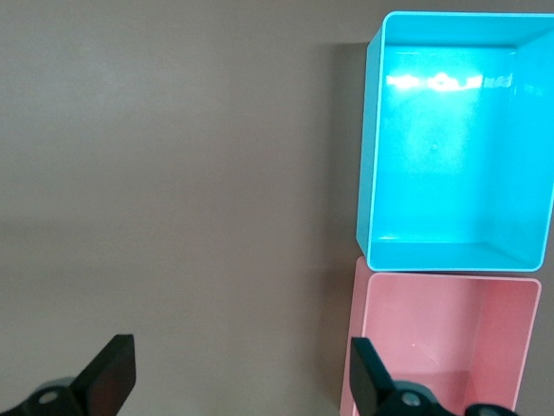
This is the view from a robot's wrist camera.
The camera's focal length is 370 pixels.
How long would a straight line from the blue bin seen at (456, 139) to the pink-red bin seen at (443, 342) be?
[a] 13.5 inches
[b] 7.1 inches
a

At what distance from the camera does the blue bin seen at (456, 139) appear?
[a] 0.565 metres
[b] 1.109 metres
a

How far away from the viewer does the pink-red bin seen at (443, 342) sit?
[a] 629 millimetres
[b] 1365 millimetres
a

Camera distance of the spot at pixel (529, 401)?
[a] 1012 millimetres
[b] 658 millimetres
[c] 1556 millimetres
b

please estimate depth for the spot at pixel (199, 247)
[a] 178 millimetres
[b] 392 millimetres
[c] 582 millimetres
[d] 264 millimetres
c

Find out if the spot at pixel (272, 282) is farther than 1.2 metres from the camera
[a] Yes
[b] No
b

